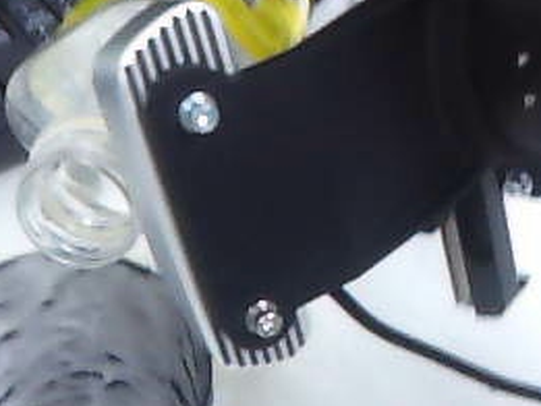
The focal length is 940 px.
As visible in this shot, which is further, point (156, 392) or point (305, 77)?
point (156, 392)

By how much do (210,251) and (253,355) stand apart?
0.084ft

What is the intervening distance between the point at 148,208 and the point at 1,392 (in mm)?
130

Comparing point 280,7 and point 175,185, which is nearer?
point 175,185

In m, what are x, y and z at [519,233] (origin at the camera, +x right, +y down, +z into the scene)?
(0.103, 0.013, 0.398)

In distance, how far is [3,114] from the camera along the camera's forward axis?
40.0cm

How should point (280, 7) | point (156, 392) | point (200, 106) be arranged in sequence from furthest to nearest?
point (156, 392) → point (280, 7) → point (200, 106)

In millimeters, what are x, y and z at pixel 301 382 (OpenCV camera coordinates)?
(11, 65, 342)

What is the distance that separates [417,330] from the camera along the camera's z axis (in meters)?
0.361

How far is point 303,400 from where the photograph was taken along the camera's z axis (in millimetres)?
337

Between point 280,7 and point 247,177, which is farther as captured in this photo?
point 280,7

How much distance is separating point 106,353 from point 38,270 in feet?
0.144

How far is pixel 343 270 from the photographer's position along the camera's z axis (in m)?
0.192

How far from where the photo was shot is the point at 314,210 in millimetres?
186

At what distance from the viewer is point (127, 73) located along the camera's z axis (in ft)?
0.544

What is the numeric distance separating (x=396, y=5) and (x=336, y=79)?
0.021 meters

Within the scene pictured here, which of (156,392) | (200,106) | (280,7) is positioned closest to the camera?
(200,106)

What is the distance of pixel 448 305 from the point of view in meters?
0.370

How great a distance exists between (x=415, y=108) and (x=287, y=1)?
63 millimetres

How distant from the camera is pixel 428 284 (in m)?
0.377

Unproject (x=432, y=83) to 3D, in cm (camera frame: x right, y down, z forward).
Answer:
(3.4, -2.5, 20.0)

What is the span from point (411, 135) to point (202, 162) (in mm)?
49

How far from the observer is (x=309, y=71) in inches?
7.05
